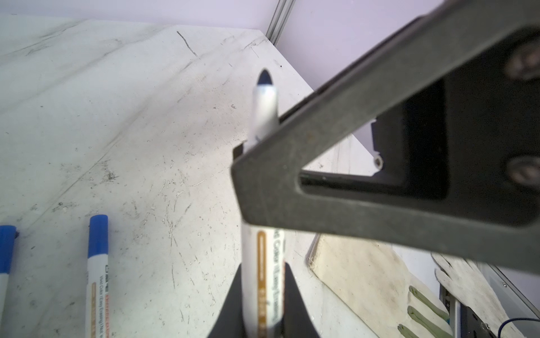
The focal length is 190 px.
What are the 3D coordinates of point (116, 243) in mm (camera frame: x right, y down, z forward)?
(-144, 70, 182)

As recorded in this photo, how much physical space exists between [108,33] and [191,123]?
0.636 ft

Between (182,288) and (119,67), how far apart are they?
0.298 metres

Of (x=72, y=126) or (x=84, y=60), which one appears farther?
(x=84, y=60)

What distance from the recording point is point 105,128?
0.755 feet

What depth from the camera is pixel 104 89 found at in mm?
254

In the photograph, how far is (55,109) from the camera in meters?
0.216

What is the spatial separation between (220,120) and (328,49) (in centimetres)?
39.3

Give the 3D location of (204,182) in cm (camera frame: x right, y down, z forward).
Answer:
(-8.1, 2.1, 25.2)

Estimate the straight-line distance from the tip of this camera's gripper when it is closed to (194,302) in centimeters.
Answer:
13.7

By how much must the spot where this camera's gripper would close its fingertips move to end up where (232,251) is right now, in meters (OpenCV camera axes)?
(-0.040, 0.044, 0.130)

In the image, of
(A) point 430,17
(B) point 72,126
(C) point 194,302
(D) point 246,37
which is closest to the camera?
(A) point 430,17

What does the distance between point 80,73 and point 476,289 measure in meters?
0.768

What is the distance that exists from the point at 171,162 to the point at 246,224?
0.229 metres

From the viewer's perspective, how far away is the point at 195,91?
32.5 centimetres

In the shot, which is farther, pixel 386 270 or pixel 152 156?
pixel 386 270

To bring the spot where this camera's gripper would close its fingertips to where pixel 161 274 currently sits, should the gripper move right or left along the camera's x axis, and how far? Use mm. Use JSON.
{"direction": "left", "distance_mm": 102}

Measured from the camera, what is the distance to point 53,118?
0.210 m

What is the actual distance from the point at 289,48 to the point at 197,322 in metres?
0.645

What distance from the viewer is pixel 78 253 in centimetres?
16.8

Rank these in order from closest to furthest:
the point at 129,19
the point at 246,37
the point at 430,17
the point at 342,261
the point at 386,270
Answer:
1. the point at 430,17
2. the point at 342,261
3. the point at 386,270
4. the point at 129,19
5. the point at 246,37

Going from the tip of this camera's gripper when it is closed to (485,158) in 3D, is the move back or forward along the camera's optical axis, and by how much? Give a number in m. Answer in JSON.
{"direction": "back", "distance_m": 0.051}

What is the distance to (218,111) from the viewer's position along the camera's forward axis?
32.6 centimetres

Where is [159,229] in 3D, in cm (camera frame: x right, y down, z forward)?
(-11.4, 6.4, 20.4)

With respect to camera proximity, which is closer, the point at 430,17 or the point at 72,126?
the point at 430,17

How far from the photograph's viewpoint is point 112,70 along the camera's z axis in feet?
0.898

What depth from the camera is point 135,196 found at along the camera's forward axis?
0.209 metres
